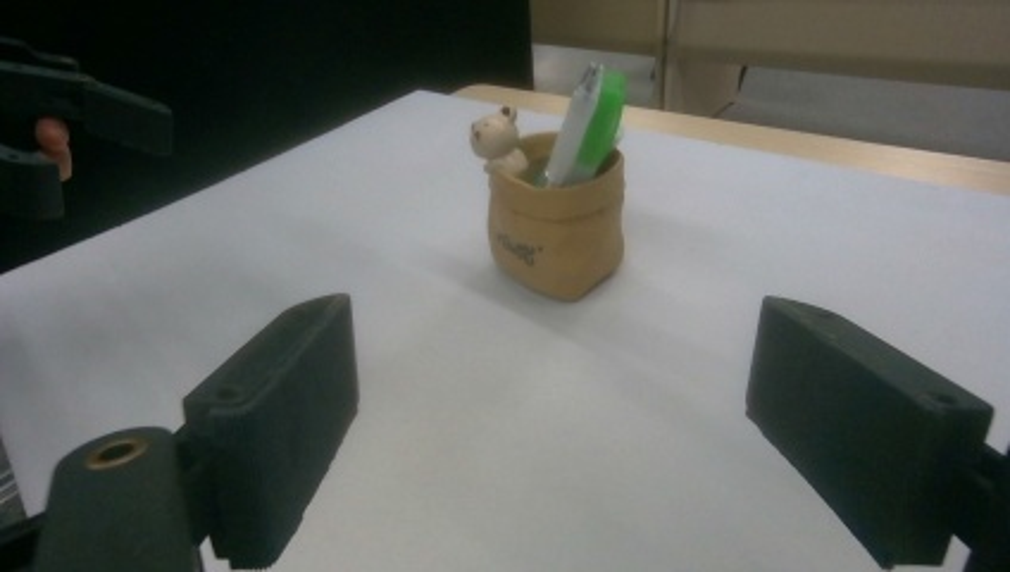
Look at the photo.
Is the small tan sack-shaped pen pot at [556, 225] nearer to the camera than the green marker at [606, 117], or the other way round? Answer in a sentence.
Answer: Between the green marker at [606, 117] and the small tan sack-shaped pen pot at [556, 225], the lens is nearest to the green marker.
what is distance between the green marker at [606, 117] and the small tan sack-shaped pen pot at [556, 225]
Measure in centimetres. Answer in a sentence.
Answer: The small tan sack-shaped pen pot at [556, 225] lies at a distance from the green marker at [606, 117] of about 6.2 centimetres.
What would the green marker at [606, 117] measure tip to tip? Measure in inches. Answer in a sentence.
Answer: The longest visible dimension of the green marker at [606, 117] is 2.2 inches.
